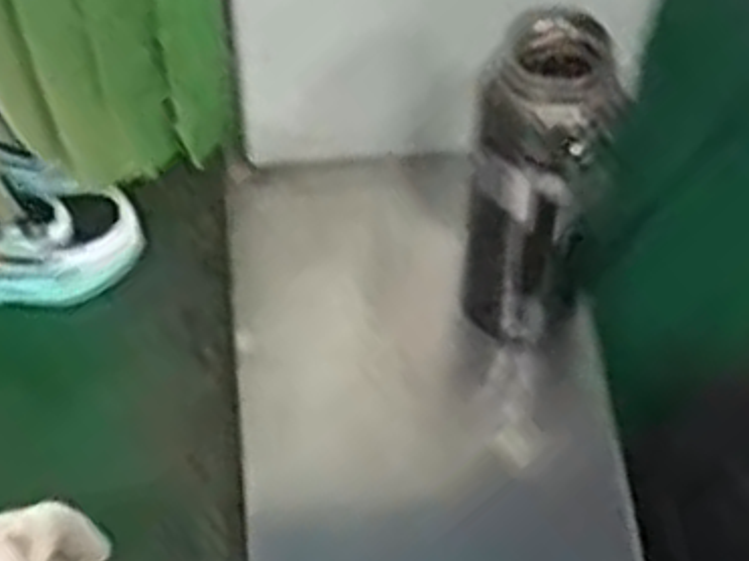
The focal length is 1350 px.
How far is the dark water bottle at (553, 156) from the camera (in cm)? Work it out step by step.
Edges: (579, 9), (486, 337)
Physical size ~ 20.7 cm
Apparent size = sqrt((579 - 486)**2 + (337 - 9)**2) = 341 px
Distance from the camera = focal length * physical size / apparent size = 1350 * 20.7 / 341 = 82.0 cm
